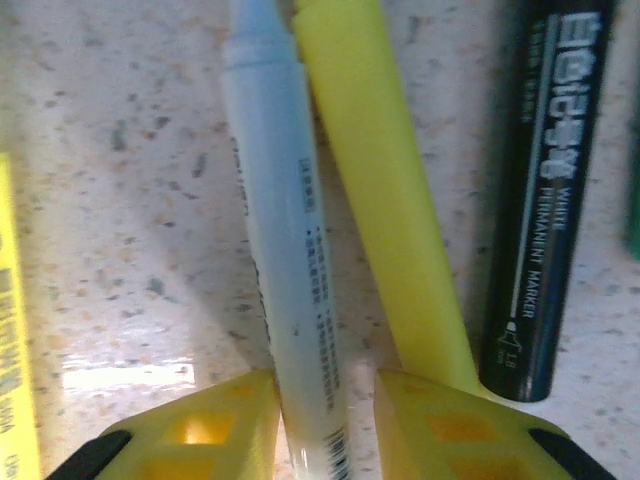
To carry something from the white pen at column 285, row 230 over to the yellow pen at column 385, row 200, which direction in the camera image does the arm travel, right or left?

right

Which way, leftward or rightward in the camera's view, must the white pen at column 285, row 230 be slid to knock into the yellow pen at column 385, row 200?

rightward

